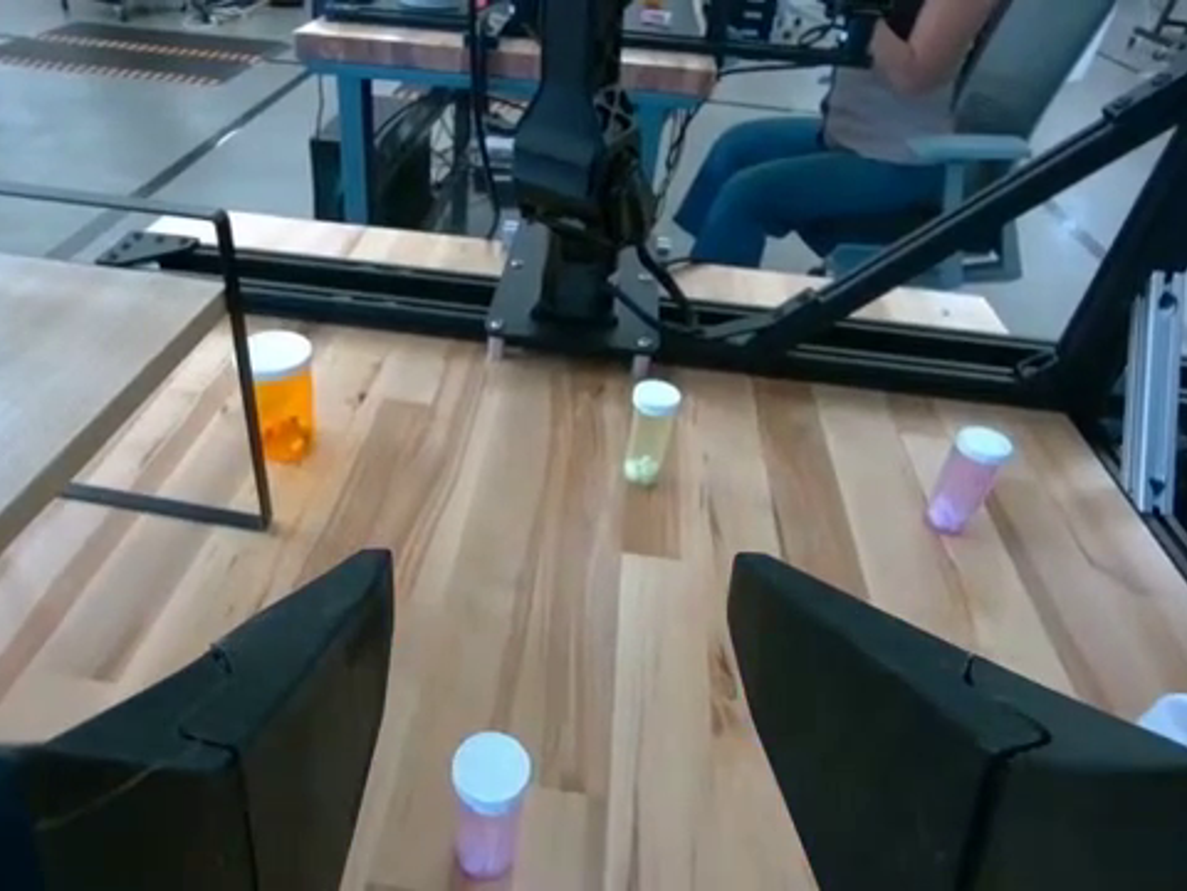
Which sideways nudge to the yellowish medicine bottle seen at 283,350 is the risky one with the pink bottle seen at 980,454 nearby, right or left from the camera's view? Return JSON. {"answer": "right"}
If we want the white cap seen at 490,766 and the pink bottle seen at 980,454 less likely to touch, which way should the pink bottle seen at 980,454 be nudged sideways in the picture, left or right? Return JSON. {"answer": "right"}
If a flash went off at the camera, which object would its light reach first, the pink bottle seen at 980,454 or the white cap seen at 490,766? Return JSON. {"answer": "the white cap"}
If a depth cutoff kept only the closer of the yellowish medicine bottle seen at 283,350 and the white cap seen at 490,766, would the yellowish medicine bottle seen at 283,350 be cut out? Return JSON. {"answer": "yes"}
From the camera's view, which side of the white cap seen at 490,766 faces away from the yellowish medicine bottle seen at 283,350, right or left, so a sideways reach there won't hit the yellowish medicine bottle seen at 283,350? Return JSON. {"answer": "right"}
